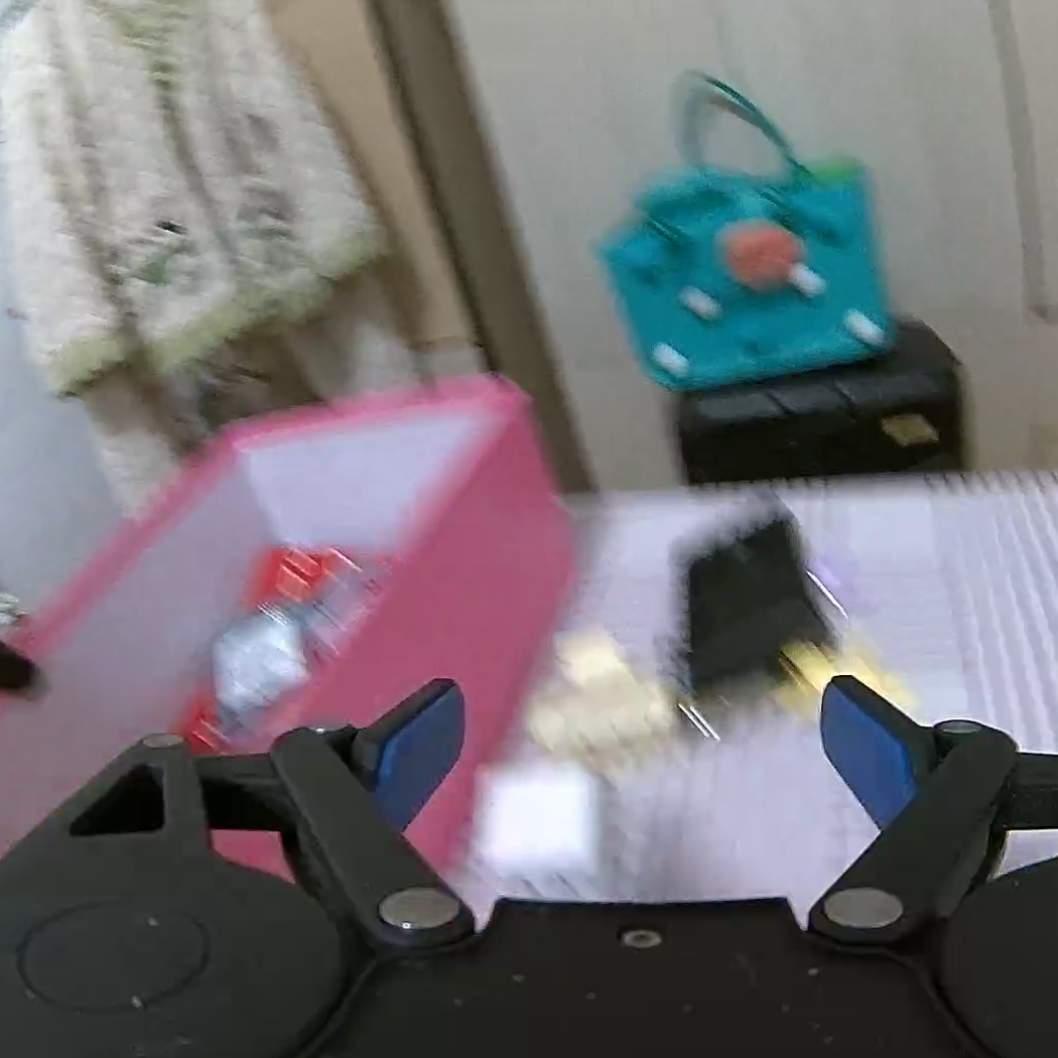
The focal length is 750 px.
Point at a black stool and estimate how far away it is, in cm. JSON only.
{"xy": [821, 420], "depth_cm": 82.3}
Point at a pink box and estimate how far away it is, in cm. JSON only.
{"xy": [508, 530], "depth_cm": 32.7}
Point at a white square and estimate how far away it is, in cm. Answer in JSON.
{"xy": [538, 816], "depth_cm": 24.5}
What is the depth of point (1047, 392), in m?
0.96
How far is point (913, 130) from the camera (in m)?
0.81
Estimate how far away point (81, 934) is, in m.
0.04
